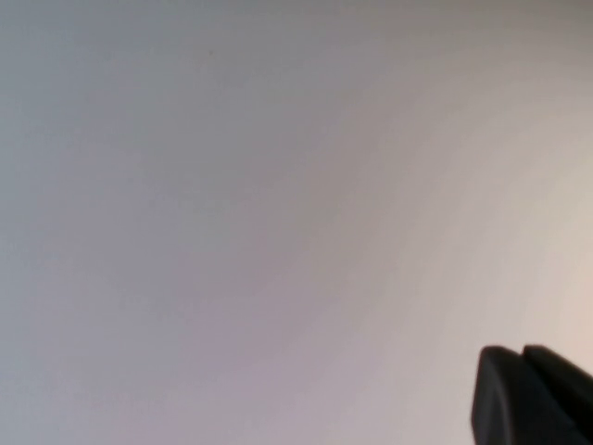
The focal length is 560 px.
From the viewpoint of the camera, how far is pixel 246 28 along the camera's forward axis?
51.7cm

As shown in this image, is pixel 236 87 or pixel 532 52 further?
pixel 532 52

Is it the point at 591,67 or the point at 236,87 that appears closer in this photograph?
the point at 236,87

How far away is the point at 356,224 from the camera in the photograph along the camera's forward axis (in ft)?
1.76

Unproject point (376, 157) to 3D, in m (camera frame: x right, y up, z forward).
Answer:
(0.079, 0.075, 0.542)

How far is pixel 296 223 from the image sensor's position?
1.722ft

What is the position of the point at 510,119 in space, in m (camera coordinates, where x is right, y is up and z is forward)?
(0.216, 0.116, 0.570)

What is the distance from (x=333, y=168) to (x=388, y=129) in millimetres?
68

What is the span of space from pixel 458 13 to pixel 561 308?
315 millimetres

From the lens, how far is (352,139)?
537 millimetres

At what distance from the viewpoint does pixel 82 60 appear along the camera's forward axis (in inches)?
19.19

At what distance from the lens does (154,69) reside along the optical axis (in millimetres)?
500

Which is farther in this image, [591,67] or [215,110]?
[591,67]

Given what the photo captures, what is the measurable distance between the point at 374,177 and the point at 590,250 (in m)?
0.24

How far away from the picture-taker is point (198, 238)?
0.51 meters

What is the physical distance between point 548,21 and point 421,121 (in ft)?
0.57

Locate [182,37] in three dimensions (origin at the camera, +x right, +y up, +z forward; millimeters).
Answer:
(-100, 176, 505)

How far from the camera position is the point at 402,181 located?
54.7 cm

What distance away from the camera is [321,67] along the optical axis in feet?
1.75

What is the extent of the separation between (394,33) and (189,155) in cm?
23.0

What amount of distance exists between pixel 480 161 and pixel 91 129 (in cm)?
36.9
